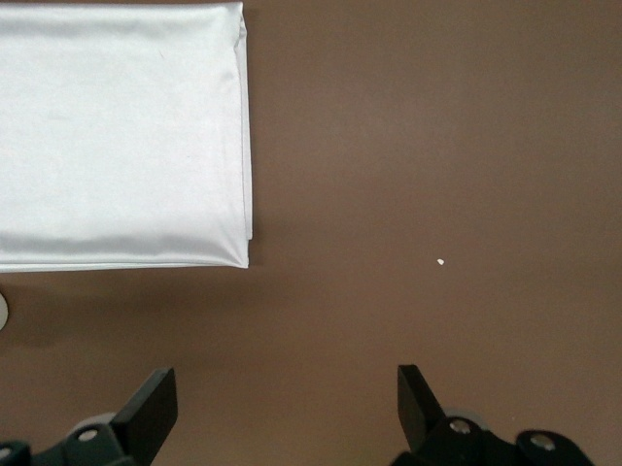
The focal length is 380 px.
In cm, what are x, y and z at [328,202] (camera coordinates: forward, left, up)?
(53.9, -2.1, 4.6)

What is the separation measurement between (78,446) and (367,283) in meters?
0.485

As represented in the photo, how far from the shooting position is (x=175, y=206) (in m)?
0.523

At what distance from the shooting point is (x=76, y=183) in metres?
0.517

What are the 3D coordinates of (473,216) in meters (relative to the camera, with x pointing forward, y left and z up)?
(0.550, -0.236, 0.026)

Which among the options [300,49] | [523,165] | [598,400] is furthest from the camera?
[598,400]

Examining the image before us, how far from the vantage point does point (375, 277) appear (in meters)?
0.560

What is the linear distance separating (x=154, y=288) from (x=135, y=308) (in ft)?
0.137

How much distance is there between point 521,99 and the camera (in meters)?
0.525

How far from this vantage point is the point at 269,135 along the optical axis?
1.708 feet

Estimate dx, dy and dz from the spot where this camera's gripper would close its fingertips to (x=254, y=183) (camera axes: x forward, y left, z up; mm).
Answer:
(367, 72, 133)

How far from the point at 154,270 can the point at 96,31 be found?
12.86 inches

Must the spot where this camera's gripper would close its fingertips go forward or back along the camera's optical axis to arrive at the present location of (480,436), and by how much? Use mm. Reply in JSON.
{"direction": "back", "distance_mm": 63}

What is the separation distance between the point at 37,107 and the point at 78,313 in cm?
29.3

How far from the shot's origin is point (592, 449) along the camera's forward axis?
2.043ft

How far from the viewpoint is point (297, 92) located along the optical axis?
51.3 cm

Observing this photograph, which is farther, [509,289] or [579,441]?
[579,441]

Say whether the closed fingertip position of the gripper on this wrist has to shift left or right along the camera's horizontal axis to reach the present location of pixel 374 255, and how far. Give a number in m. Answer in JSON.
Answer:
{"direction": "right", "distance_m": 0.101}

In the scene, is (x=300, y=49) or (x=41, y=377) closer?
(x=300, y=49)

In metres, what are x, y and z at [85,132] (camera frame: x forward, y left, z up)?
(0.507, 0.310, 0.139)

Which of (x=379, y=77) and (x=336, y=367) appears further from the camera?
(x=336, y=367)

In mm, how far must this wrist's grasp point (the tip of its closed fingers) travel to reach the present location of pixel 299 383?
454

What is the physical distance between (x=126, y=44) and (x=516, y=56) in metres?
0.526

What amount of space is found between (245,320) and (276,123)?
0.291m

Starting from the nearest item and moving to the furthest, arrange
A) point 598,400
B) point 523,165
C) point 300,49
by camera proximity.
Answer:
point 300,49 → point 523,165 → point 598,400

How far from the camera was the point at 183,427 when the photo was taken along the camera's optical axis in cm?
58.9

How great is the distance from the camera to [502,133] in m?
0.532
